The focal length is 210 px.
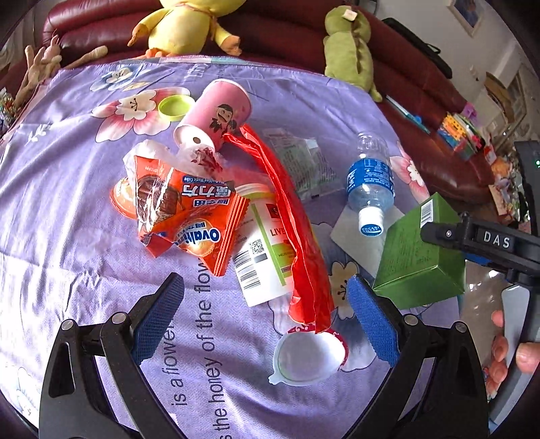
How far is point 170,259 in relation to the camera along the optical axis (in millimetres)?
165

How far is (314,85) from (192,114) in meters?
0.380

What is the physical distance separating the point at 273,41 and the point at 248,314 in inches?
37.83

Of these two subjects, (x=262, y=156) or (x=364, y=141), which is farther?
(x=364, y=141)

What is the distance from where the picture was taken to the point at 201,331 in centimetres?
14.4

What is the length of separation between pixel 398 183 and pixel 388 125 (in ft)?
0.622

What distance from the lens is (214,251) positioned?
0.139 m

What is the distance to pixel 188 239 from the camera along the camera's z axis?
13.4cm

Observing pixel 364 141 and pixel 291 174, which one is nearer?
pixel 291 174

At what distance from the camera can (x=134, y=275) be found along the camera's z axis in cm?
14.8

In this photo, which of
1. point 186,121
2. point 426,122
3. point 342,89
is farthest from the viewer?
point 426,122

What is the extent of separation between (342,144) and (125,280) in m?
0.358

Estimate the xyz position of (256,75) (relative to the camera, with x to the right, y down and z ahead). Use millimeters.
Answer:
(-16, -320, 381)

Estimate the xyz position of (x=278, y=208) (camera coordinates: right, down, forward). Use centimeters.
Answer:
(1.1, -0.8, 15.0)

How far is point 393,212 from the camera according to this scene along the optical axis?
27.3cm

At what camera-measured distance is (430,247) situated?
0.462 ft

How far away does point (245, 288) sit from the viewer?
0.143 metres

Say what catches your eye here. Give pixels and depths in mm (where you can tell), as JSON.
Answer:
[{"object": "red wrapper", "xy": [297, 236], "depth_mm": 140}, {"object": "purple floral cloth", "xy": [68, 188]}, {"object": "small white lid", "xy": [307, 358], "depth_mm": 146}]
